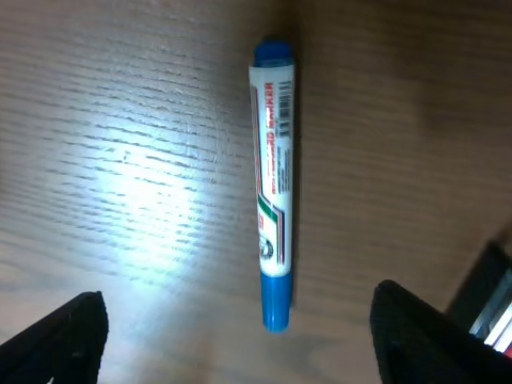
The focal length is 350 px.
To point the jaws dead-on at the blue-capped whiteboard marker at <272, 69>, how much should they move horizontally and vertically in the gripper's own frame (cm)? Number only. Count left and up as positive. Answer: [-1.5, 5.9]
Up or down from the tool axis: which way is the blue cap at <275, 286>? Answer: down
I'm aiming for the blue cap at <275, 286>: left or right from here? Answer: right
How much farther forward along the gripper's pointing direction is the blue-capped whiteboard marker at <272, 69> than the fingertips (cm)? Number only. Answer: 5.4
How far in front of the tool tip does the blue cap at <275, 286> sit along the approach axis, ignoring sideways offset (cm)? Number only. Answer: 6.0
